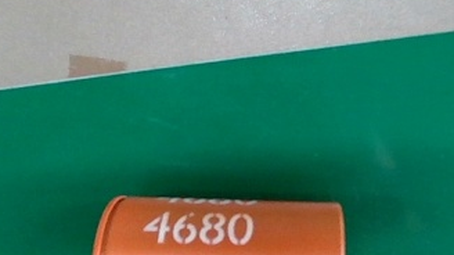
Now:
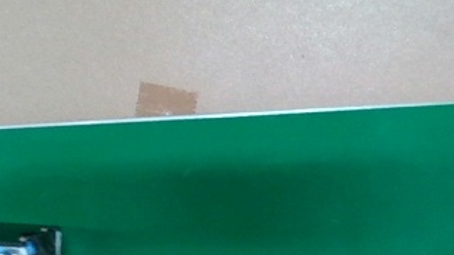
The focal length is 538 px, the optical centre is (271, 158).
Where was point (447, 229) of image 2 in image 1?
[355, 169]
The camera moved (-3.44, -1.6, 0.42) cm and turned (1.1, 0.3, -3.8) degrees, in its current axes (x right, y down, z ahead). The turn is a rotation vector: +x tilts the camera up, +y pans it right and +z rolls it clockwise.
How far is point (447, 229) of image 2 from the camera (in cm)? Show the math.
In image 1: (355, 169)
Lens distortion: small
With the camera's turn undone = (355, 169) rotated by (-1.1, -0.3, 3.8) degrees = (351, 185)
Disparity in x = 351 - 447 = -96 px
Pixels from centre = 351 - 271 = 80 px
Depth = (focal length × move right - pixels from centre × move ahead) / disparity = (538 × (-3.44) - 80 × 0.42) / (-96) = (-1850.72 - 33.6) / (-96) = -1884.32 / (-96) = 19.6 cm
